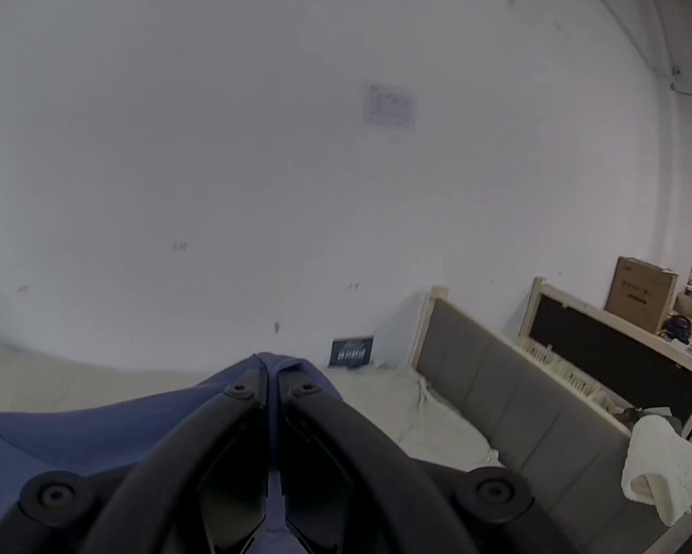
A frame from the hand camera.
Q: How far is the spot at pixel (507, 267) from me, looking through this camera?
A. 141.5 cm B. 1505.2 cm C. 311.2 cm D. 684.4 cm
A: A.
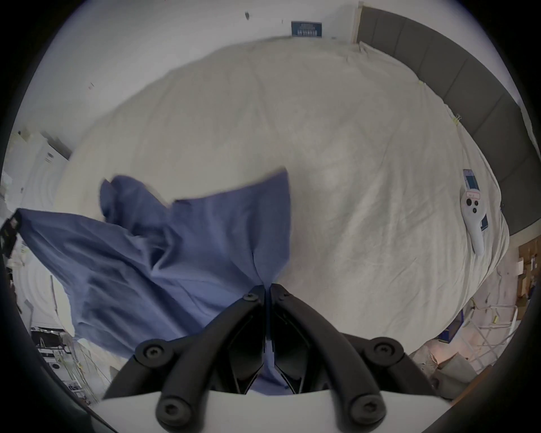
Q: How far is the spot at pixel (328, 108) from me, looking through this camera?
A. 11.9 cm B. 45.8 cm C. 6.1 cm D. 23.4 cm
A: D.
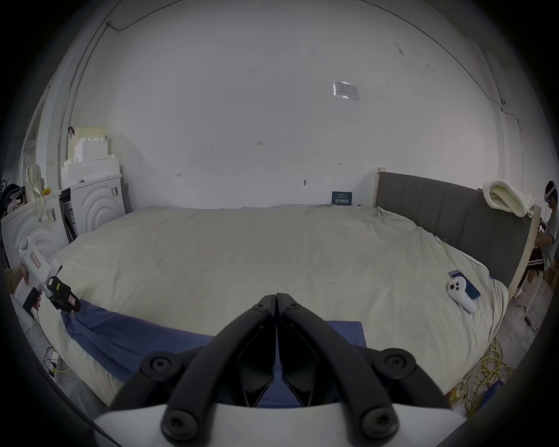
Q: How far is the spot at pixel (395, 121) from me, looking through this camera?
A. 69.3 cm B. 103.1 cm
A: B.
